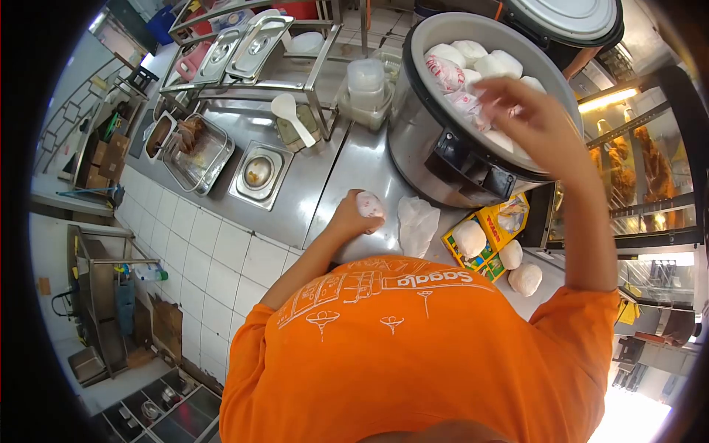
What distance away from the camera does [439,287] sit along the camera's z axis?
206 millimetres

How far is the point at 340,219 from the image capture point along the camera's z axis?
46.1 centimetres

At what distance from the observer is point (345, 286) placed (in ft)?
0.722

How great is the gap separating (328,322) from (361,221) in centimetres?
30.8

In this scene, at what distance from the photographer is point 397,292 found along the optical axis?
8.26 inches

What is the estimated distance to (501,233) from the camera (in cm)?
53.2

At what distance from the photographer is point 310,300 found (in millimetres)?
205

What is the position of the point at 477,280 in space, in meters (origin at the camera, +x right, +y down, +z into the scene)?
(0.104, 0.063, 0.212)

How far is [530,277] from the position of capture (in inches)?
19.31

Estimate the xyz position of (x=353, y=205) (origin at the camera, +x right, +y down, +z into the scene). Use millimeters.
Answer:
(-51, -30, 488)

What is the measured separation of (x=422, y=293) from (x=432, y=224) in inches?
13.97

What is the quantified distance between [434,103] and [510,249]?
441mm

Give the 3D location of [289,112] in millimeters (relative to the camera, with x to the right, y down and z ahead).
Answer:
(-222, -273, 496)

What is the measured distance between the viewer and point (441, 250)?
576 millimetres

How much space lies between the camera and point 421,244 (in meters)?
0.538
